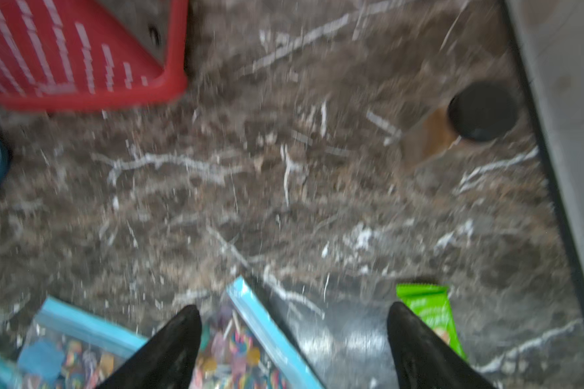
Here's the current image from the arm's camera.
Fingertips: closer than 5.5 inches to the marble? (Y/N)
N.
Fingertips: closer than 5 inches to the green snack packet? (Y/N)
N.
